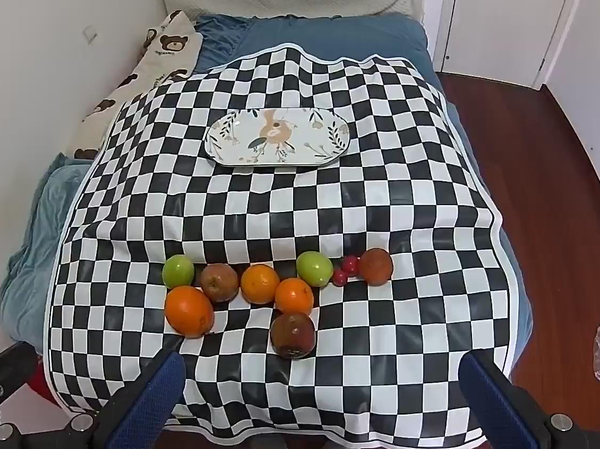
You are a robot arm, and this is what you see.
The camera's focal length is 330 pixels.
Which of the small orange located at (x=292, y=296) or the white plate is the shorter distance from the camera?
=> the small orange
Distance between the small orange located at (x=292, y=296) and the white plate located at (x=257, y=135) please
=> 0.330 m
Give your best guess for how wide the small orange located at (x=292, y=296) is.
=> 0.057 m
